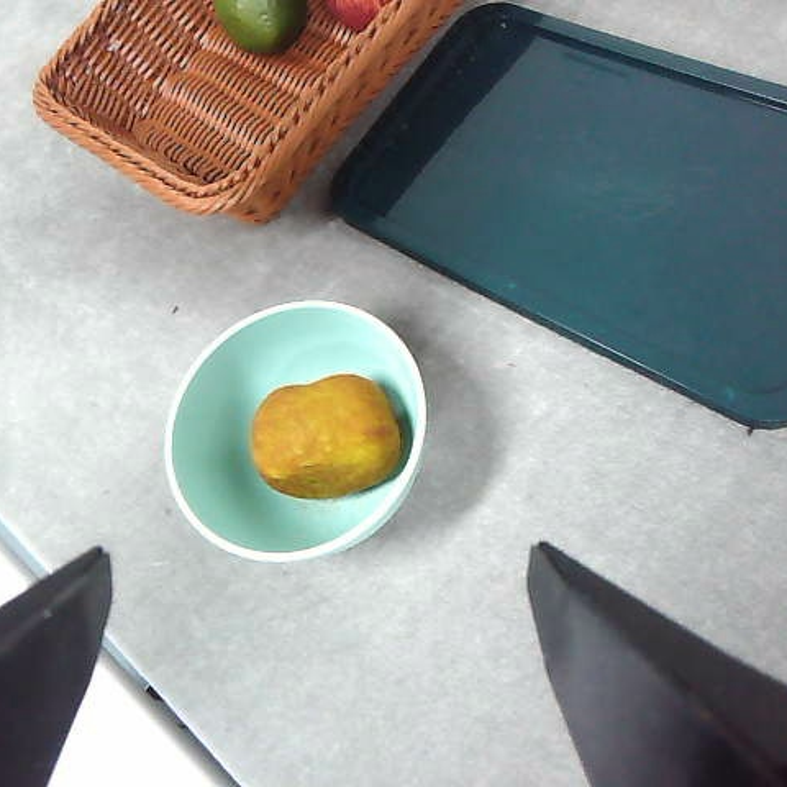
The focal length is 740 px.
(1) how far in front of the tool tip is the dark tray at (602, 215), along the approach
Solution: 0.271 meters
(2) How far is the bowl at (212, 494) beyond where the jaws currently end, along the gripper axis?
Solution: 0.185 meters
(3) how far away is the yellow-orange fruit at (323, 436) from the camera in this shot
Solution: 0.321 meters
(4) Tell me the sideways distance I'd have to cover to line up with the bowl at (212, 494).
Solution: 0.048 meters left
(5) You're trying to reach the dark tray at (602, 215). Move left or right?
Solution: Right
